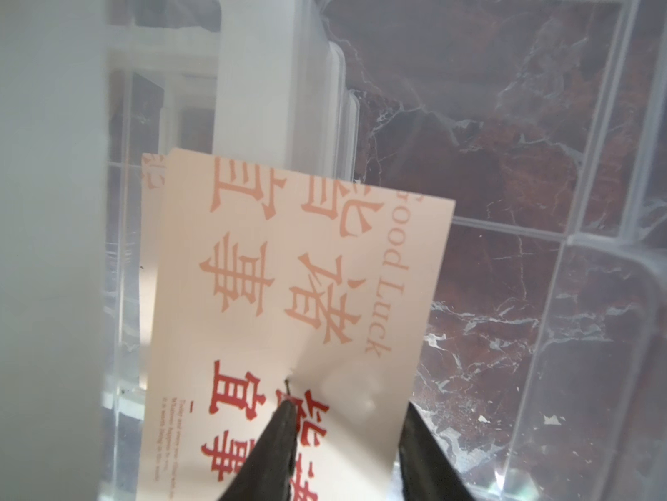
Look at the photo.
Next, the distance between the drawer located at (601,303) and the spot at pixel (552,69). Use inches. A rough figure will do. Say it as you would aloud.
Six inches
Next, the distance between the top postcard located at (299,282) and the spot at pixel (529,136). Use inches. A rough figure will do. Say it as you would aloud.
Eight inches
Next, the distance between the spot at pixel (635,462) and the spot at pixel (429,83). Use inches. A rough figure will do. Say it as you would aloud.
Twelve inches
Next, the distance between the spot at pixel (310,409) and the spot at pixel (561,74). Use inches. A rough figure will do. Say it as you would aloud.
Ten inches
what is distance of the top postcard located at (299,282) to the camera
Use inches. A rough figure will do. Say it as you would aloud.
Three inches
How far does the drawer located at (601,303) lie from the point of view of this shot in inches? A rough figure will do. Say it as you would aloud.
Eight inches
